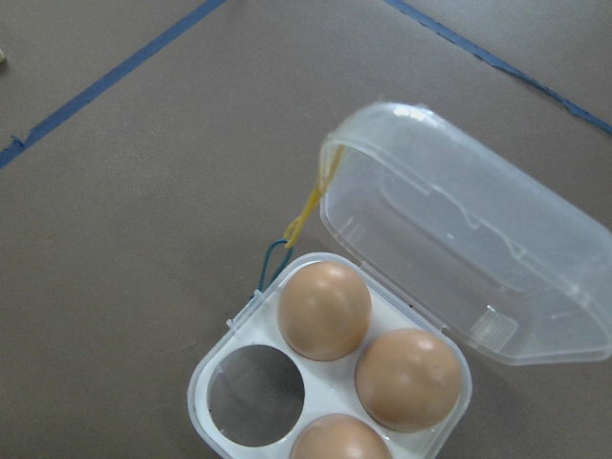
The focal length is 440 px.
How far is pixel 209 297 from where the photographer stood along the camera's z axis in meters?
0.246

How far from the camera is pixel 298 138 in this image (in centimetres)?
29.4

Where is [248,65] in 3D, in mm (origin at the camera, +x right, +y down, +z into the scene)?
(-41, -118, 316)

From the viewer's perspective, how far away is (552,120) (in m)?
0.316

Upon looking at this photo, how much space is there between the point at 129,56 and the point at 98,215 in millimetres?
124

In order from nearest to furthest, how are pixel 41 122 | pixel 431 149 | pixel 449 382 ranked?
pixel 431 149 < pixel 449 382 < pixel 41 122

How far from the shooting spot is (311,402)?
0.204m

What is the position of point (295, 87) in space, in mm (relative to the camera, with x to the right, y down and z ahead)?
(-7, -101, 311)

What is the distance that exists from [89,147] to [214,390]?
0.564 ft

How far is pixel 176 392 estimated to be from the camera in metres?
0.225

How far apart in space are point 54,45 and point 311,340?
0.914ft

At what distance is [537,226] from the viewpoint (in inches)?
5.53

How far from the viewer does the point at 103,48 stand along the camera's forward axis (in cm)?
31.4

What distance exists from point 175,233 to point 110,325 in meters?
0.061

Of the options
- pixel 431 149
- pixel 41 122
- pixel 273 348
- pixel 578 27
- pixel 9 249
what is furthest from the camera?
pixel 578 27

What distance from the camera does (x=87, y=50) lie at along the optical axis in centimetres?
31.2

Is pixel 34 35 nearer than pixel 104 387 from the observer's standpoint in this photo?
No

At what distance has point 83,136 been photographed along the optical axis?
0.928ft

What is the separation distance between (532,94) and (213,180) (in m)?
0.238

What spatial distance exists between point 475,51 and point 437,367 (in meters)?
0.258

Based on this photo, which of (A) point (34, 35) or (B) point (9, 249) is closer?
(B) point (9, 249)

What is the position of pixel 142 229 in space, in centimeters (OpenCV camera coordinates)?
(-9.5, -0.1, 26.0)

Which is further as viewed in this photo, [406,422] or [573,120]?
[573,120]
